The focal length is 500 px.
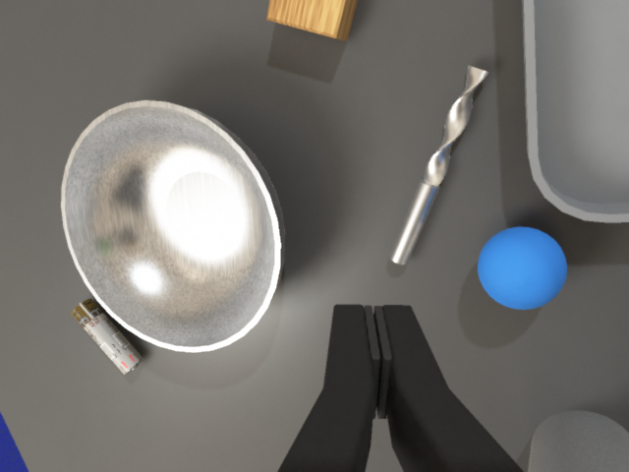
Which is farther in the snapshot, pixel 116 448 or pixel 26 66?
pixel 116 448

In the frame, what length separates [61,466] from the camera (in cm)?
48.4

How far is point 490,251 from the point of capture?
0.827 ft

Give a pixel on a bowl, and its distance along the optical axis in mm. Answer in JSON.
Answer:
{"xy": [173, 224], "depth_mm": 351}

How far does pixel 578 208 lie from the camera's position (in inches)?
9.33

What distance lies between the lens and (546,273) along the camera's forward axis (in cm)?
23.8

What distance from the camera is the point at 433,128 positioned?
10.85 inches

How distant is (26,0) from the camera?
348 millimetres

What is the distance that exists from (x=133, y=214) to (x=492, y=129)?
0.24 metres

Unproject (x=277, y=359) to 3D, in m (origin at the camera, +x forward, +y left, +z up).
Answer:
(0.357, 0.026, -0.088)

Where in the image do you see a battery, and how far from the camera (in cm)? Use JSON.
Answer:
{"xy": [107, 335], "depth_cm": 39.0}

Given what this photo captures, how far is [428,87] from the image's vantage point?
271 millimetres

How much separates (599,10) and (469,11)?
0.192 feet

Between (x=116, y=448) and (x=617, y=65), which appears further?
(x=116, y=448)

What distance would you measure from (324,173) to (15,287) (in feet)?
1.01

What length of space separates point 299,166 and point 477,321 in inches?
5.61

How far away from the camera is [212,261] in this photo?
0.35 metres

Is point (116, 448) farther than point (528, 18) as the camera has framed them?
Yes

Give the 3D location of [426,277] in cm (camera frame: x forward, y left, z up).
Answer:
(30.1, -6.7, -2.5)

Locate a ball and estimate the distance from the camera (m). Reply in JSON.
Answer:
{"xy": [522, 267], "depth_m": 0.239}
